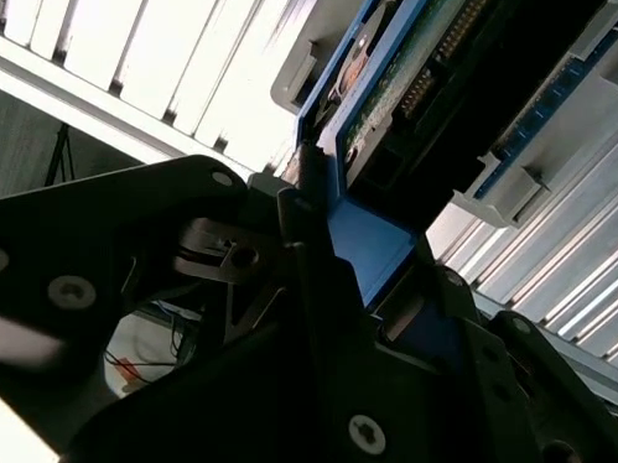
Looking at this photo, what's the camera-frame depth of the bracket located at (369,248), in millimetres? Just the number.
130

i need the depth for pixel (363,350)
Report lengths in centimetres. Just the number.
7.8

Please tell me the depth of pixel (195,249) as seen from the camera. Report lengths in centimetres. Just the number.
10.5

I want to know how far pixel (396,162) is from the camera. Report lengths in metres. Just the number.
0.120

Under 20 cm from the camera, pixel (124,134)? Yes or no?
No.

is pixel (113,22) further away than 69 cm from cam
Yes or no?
No.

